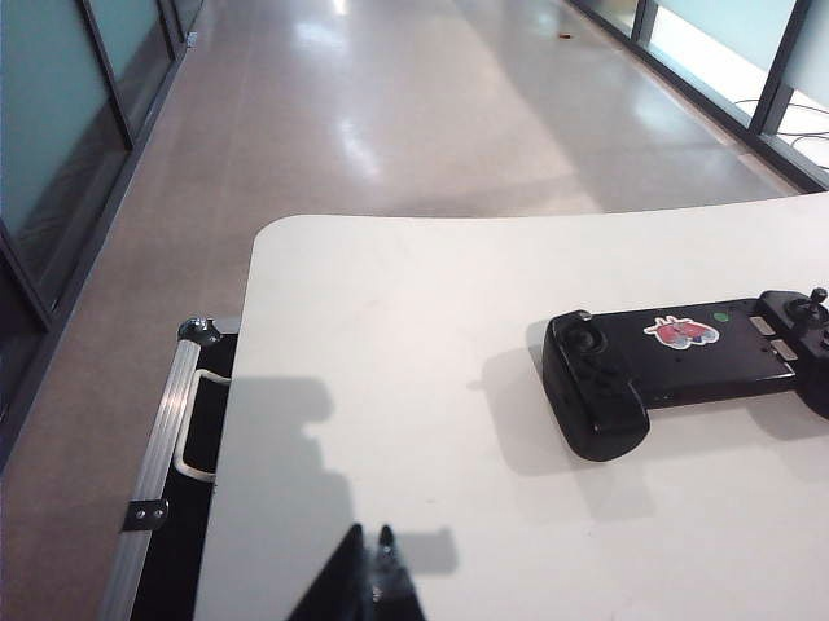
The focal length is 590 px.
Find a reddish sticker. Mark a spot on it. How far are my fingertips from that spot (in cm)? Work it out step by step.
Where the fingertips would meet: pixel (368, 547), depth ≈ 9.5 cm
Reddish sticker: pixel (675, 333), depth ≈ 42.3 cm
Ahead = object depth − fingertip depth = 42.3 − 9.5 = 32.8 cm
Right of the fingertips ≈ 18.8 cm
Down from the fingertips ≈ -2.3 cm
Straight-line distance = √(ahead² + right² + down²) = √(32.8² + 18.8² + (-2.3)²) = 37.9 cm
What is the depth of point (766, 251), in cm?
55.0
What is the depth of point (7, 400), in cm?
124.4
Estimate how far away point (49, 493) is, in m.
1.128
